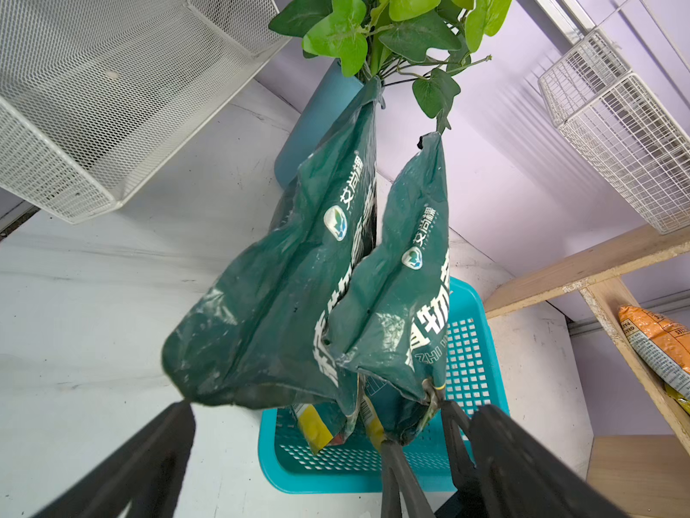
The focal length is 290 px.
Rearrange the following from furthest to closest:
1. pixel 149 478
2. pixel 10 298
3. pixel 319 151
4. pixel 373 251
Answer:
pixel 10 298 → pixel 373 251 → pixel 319 151 → pixel 149 478

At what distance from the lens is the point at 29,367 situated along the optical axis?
252 mm

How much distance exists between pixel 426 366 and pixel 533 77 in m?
0.504

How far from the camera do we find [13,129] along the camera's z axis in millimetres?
180

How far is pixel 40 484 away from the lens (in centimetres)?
23.0

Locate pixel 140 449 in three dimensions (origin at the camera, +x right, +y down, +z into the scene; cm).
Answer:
(-5.1, 4.4, 7.1)

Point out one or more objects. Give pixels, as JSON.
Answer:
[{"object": "back bag", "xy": [270, 292]}]

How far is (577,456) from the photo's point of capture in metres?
0.648

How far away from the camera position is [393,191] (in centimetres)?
24.3

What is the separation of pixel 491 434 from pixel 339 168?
139 millimetres

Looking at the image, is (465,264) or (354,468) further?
(465,264)

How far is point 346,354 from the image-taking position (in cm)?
17.7

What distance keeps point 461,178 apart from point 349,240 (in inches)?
21.25

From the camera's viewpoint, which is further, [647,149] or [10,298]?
[647,149]

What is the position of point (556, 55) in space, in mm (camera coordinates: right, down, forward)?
(332, -300, 460)

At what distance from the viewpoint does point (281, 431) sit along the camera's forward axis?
0.272 metres

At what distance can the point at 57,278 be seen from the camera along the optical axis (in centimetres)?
28.7

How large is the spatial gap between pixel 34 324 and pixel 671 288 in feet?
3.966
